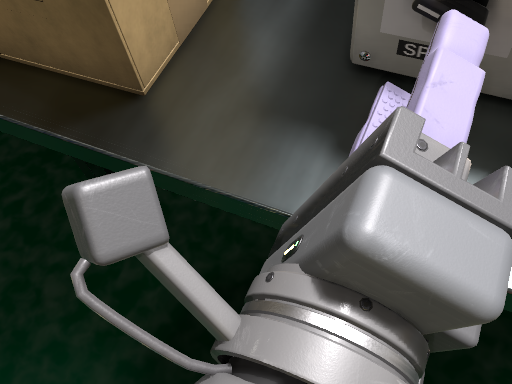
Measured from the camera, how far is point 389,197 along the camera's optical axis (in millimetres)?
122

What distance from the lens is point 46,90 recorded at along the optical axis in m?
0.35

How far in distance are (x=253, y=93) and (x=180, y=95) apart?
0.172 ft

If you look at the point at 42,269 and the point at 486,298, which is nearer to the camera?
the point at 486,298

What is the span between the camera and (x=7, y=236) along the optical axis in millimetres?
1176

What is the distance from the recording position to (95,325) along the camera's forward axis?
103.1 cm

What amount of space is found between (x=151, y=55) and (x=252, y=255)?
0.80 meters

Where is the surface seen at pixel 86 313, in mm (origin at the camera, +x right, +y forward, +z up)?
(-379, 1047, -271)

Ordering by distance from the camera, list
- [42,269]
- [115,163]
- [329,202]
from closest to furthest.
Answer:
[329,202]
[115,163]
[42,269]

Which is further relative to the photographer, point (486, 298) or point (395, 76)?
point (395, 76)

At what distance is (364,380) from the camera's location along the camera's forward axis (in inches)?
4.88

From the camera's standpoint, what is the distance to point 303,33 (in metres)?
0.36

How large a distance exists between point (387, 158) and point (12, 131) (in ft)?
1.04

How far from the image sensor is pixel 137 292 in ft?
3.48

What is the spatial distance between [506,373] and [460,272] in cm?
95.0

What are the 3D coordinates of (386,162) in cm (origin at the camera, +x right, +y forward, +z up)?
(3.6, 12.9, 0.8)

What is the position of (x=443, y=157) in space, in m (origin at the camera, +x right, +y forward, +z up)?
(0.058, 0.144, 0.011)

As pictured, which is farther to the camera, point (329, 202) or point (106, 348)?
point (106, 348)

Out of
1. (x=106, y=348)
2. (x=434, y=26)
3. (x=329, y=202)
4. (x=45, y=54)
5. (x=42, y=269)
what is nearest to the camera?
(x=329, y=202)

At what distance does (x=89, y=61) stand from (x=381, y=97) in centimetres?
20.6

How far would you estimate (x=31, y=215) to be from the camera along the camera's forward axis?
120.3cm

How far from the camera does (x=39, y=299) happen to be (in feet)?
3.53

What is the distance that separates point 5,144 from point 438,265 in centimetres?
145.1
